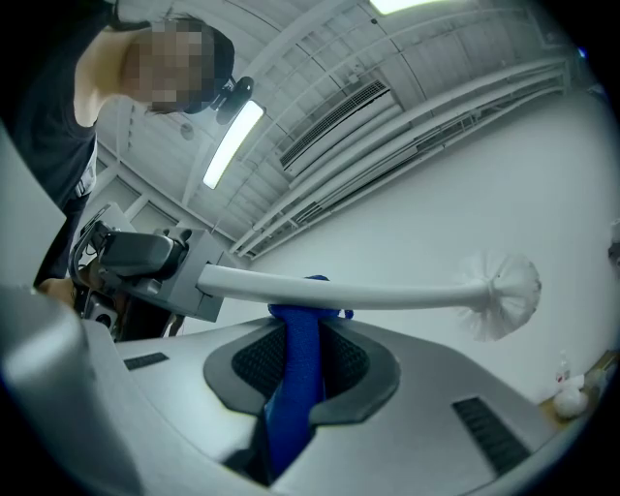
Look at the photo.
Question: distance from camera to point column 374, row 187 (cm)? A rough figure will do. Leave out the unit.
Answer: 136

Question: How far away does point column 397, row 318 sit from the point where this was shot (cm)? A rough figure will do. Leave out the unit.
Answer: 72

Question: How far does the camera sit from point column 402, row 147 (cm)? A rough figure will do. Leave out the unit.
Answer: 112

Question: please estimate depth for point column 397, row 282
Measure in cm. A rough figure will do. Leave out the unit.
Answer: 84

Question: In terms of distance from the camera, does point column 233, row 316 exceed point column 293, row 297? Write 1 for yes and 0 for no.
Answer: 1

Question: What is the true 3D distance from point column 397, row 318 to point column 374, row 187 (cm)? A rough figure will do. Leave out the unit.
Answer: 120

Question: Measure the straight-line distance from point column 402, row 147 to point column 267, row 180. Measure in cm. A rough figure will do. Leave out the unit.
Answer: 164

